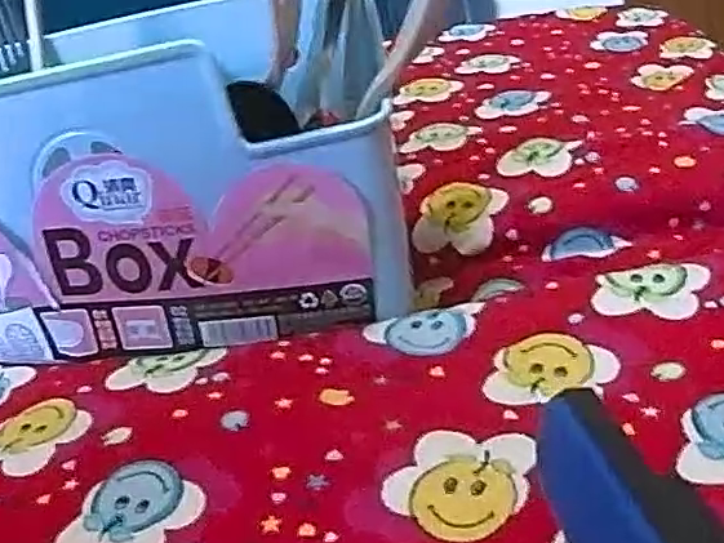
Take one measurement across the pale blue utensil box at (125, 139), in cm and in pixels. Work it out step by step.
Physical size ≈ 12.6 cm
Endpoints: (104, 22), (164, 352)
Size in the image = √((164 − 104)² + (352 − 22)²) = 335 px
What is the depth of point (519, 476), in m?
0.175
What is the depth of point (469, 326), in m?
0.237
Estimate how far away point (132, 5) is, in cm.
94.6
